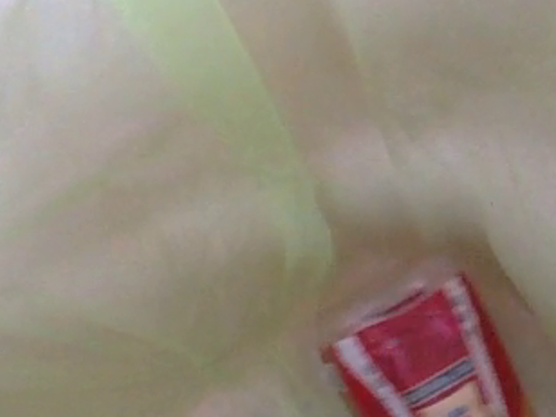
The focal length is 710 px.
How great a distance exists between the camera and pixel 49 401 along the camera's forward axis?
20.6 centimetres

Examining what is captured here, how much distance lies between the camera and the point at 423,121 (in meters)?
0.15

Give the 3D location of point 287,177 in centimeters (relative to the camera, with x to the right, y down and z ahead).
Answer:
(0.3, -0.8, 18.3)

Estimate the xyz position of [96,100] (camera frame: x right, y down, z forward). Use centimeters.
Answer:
(-3.2, -1.9, 13.0)

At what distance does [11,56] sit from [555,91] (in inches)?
3.58

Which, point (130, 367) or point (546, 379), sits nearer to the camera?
point (130, 367)

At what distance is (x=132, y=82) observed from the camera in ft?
0.43

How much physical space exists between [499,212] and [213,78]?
81mm

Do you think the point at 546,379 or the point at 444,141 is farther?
the point at 546,379

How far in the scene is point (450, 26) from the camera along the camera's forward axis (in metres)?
0.12

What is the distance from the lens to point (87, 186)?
0.484 feet

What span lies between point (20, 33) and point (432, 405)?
6.99 inches

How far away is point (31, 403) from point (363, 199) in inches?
4.31

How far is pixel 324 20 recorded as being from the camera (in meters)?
0.13

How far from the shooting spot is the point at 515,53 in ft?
0.41

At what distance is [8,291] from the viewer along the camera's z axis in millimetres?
156

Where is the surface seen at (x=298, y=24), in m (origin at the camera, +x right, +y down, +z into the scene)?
(0.004, -0.033, 0.131)

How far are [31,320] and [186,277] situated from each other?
0.153 ft

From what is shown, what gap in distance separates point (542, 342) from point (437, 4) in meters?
0.17

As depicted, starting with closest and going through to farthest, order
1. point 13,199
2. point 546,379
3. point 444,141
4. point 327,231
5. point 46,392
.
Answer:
point 13,199 → point 444,141 → point 46,392 → point 327,231 → point 546,379

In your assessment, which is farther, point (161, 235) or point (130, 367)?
point (130, 367)

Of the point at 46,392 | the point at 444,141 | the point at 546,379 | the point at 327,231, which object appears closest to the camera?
the point at 444,141

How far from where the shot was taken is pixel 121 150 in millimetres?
145
